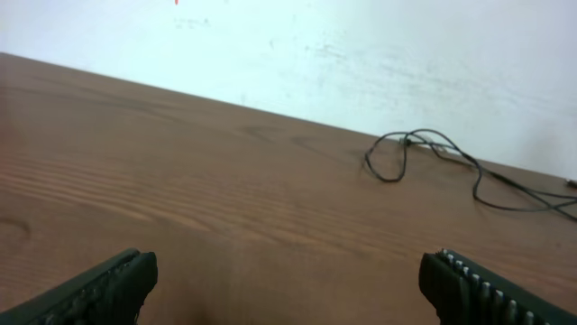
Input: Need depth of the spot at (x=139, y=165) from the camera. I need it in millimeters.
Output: approximately 377 mm
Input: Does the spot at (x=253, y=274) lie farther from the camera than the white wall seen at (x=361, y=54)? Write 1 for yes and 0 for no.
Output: 0
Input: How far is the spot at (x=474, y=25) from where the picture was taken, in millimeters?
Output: approximately 527 mm
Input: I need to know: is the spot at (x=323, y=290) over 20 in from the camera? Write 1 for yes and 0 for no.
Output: 0
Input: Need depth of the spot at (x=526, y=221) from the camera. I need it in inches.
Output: approximately 18.9 in
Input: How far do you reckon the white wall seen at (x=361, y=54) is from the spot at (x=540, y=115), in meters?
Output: approximately 0.410 m
